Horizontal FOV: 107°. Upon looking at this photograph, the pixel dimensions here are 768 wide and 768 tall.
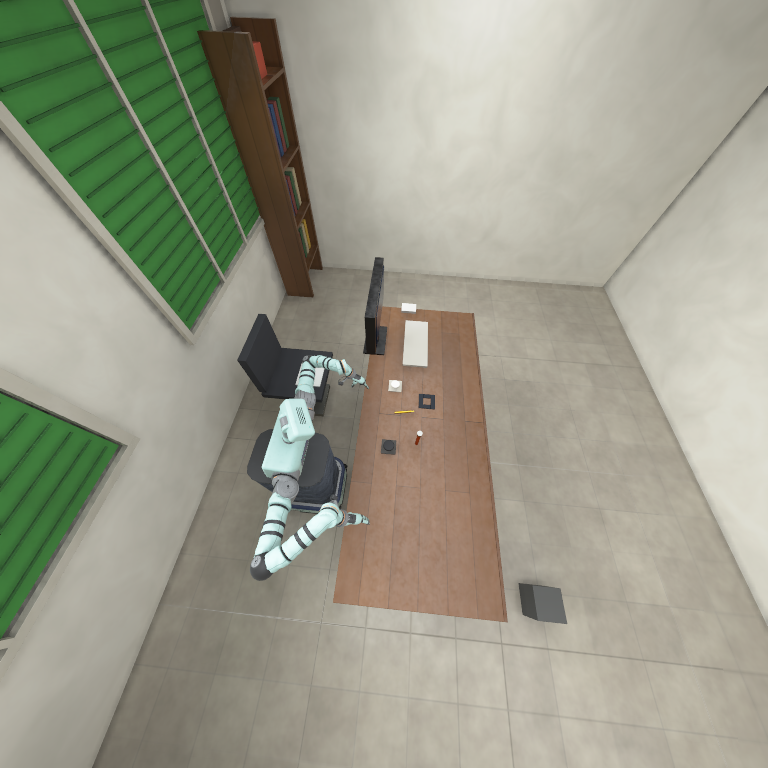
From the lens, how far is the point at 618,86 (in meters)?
2.227

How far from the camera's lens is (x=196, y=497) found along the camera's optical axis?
2.218 metres

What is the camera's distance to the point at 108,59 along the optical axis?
1.292 m

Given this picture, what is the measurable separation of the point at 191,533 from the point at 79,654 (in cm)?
76.2

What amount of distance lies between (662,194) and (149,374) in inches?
185.13

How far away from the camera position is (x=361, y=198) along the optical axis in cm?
309.3

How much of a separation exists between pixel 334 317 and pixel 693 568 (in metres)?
3.826

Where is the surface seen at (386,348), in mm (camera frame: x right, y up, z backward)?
(19, 269, -2140)

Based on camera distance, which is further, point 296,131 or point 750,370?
point 296,131

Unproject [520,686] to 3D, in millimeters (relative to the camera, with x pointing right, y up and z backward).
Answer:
(844, -1871, -1744)

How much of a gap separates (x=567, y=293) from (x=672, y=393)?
1640mm

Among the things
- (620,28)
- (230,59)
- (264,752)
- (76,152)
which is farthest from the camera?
(620,28)

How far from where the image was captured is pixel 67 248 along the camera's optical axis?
4.033 ft

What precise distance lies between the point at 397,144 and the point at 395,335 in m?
1.937

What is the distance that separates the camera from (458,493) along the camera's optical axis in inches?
62.78

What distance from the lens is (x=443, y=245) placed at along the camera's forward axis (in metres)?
3.461

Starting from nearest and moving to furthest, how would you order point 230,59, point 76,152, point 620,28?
point 76,152 < point 230,59 < point 620,28

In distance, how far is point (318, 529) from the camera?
1059 mm

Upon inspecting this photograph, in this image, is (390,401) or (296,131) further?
(296,131)

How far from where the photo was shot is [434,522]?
151.4 cm

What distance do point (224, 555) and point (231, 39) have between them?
3474 mm

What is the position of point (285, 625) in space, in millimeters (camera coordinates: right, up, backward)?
(-656, -1608, -1877)

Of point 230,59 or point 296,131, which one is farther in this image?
point 296,131
